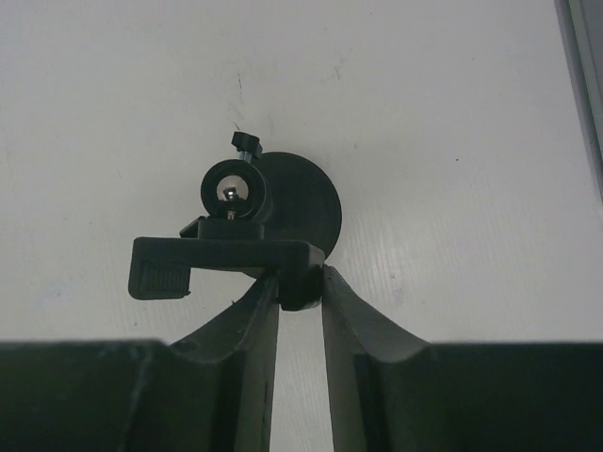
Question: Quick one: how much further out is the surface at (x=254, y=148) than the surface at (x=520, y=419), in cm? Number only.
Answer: 13.9

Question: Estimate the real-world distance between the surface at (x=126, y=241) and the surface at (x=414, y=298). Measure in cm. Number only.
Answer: 26.4

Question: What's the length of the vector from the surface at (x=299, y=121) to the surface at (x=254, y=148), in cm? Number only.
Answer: 17.0

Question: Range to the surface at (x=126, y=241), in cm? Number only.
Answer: 33.5

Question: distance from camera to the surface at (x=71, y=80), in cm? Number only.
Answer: 33.9

